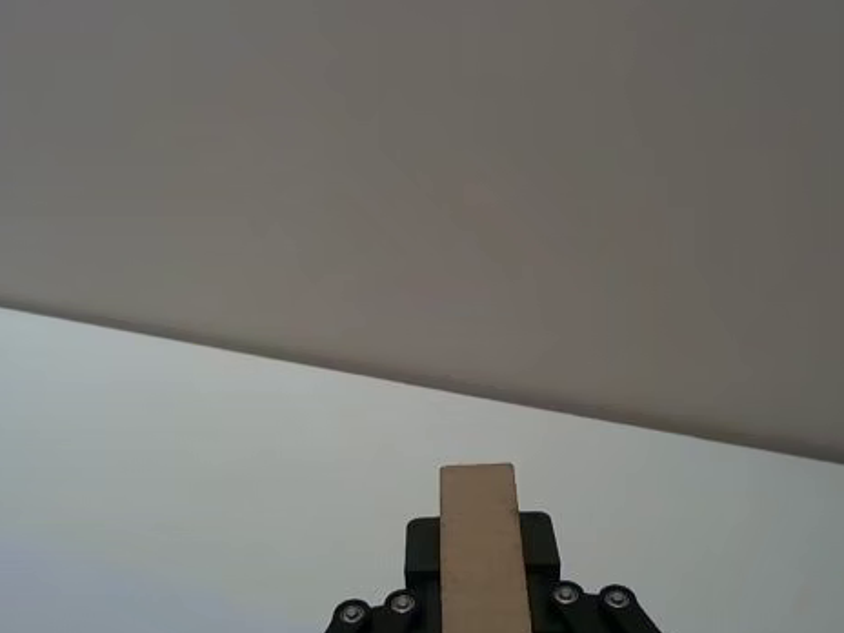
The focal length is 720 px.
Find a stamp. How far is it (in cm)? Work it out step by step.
Location: (484, 573)
Endpoints: (440, 576), (523, 573)
Apparent size = √((523 − 440)² + (576 − 573)²) = 83 px
True size ≈ 1.7 cm
Distance from the camera = focal length × true size ÷ apparent size = 720 × 1.7 ÷ 83 = 14.7 cm
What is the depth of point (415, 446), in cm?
39.5
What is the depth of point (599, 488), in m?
0.370
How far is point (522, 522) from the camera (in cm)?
16.0
